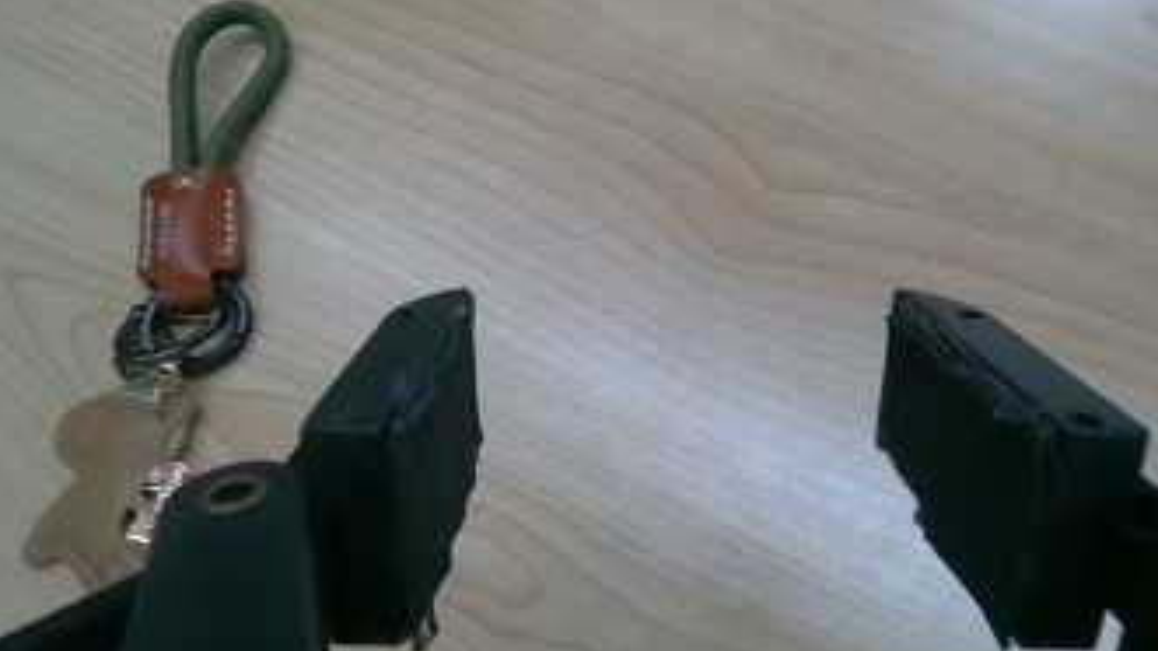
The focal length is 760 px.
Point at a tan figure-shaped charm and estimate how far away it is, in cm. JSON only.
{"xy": [124, 432], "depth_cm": 18.2}
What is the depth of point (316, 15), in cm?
24.6
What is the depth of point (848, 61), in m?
0.22
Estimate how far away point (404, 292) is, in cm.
20.0
